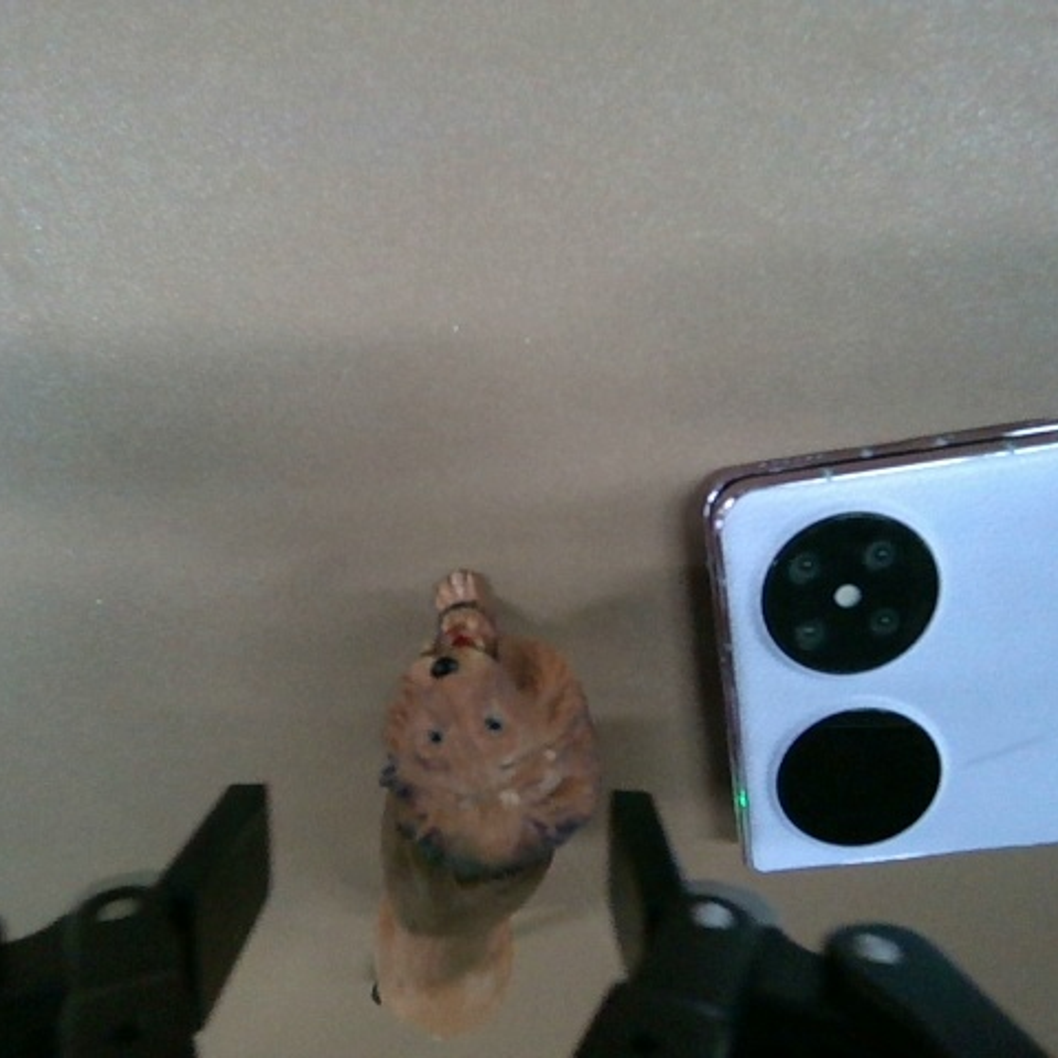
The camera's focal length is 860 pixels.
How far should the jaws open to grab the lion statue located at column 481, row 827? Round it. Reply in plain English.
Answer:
Looks like 3 centimetres.
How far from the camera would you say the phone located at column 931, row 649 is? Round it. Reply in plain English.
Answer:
Close to 16 centimetres.
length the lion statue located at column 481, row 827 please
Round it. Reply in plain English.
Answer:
Roughly 8 centimetres at its longest.
